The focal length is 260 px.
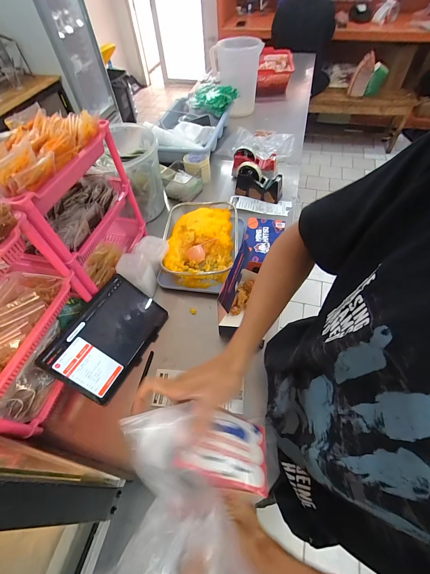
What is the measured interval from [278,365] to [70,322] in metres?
0.47

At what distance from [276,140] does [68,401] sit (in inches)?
45.92

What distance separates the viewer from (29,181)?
0.42 metres

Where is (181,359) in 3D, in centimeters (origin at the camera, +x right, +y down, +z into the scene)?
(-7.9, 17.1, 61.0)

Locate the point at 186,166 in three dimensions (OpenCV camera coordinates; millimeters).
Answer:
(-104, -437, 938)

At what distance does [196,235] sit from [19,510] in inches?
25.24

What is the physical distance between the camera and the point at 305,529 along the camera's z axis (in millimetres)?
409

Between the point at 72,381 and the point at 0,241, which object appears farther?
the point at 72,381

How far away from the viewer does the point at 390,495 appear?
0.737ft

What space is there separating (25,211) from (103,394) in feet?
1.25

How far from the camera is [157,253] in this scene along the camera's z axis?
70.9 cm

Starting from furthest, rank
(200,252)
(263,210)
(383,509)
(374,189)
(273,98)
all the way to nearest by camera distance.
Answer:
(273,98)
(263,210)
(200,252)
(374,189)
(383,509)

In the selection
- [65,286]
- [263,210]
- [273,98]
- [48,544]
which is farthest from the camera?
[273,98]

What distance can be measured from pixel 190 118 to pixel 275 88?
2.103 feet

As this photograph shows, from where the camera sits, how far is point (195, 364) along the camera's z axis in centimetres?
60.2

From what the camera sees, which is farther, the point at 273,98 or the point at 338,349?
the point at 273,98

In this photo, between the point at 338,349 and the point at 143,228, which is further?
the point at 143,228

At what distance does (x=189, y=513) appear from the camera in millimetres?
242

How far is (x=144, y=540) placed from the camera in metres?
0.23

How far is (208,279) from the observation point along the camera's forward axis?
72.0 cm

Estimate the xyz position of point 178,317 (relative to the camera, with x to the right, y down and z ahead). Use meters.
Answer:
(-0.098, 0.079, 0.674)

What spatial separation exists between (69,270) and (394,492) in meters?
0.58

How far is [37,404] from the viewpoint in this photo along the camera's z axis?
0.52m
